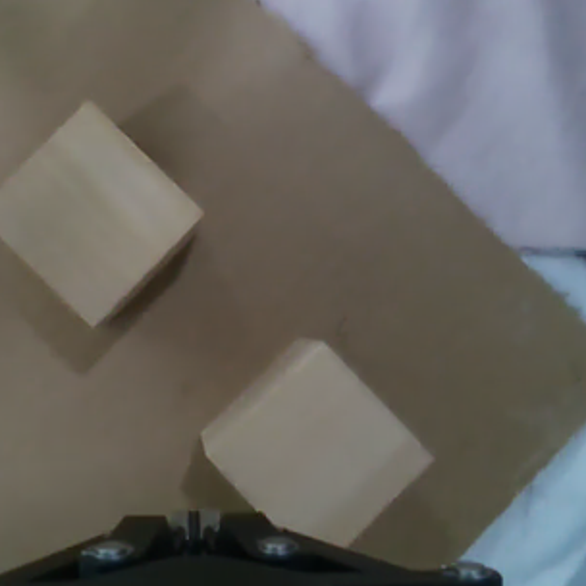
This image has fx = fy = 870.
In which direction, left or right, would the small wooden block at pixel (91, 213) travel across the frame if it were brought toward the middle?
A. right
B. left
Answer: A.
Which side of the small wooden block at pixel (91, 213) would you tap to send it away from the middle of the picture, left or right?
A. right
B. left
Answer: A.
